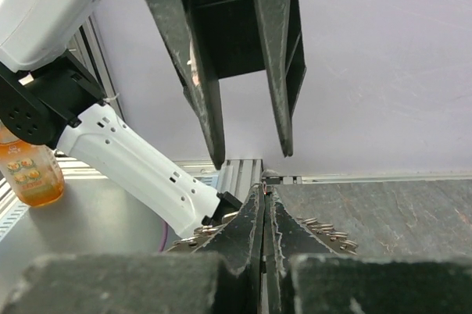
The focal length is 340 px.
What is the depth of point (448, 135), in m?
0.718
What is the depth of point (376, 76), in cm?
65.1
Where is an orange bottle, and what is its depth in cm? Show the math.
Position in the image: (27, 164)
Opposite edges: (2, 123), (51, 202)
Size in the image = √((51 − 2)² + (202 − 123)²) = 93 px
True size ≈ 17.4 cm
Depth = focal length × true size ÷ size in the image = 340 × 17.4 ÷ 93 = 63.6 cm
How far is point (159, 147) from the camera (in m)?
0.764
